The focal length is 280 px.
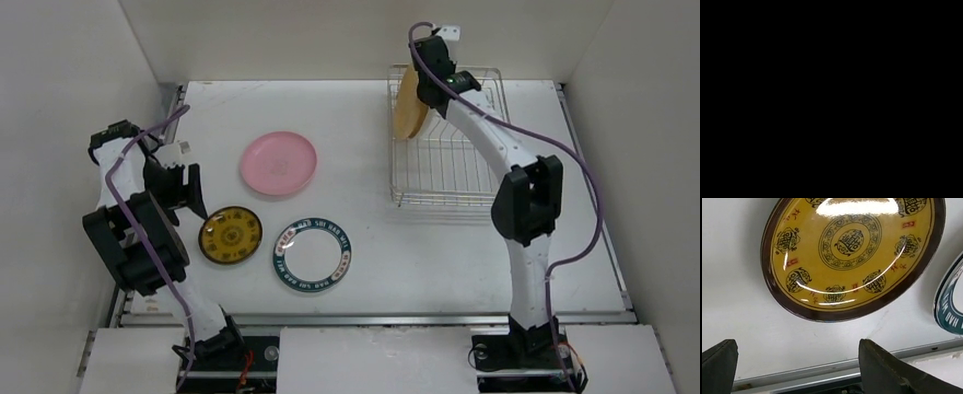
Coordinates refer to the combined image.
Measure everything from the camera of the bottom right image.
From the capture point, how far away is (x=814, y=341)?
0.32 meters

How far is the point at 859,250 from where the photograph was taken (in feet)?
0.79

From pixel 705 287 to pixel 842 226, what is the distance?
0.12 meters

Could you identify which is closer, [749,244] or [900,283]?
[749,244]

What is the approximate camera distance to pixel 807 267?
233 mm

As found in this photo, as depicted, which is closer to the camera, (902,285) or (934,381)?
(934,381)

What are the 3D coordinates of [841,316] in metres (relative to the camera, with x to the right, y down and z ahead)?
(0.008, 0.020, 0.270)

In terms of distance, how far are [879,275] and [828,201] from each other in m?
0.09

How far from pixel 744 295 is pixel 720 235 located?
6.1cm

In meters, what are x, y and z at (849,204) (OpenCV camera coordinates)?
(0.012, -0.067, 0.210)

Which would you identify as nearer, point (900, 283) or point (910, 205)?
point (910, 205)

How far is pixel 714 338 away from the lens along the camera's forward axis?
0.863 ft

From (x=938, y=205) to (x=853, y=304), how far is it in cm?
11.0

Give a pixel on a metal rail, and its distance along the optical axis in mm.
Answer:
(812, 375), 366 mm

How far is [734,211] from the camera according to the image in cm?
19.3

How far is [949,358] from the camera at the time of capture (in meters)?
0.45

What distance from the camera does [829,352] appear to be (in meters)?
0.34

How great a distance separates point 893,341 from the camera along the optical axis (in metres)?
0.37
